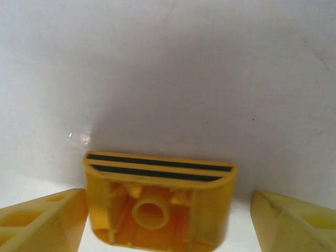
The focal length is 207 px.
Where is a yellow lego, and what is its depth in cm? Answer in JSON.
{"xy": [157, 202], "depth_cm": 7.4}
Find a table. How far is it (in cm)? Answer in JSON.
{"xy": [157, 63], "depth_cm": 8.0}
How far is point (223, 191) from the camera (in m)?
0.072
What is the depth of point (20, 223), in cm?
7.3
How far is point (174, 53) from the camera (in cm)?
7.8
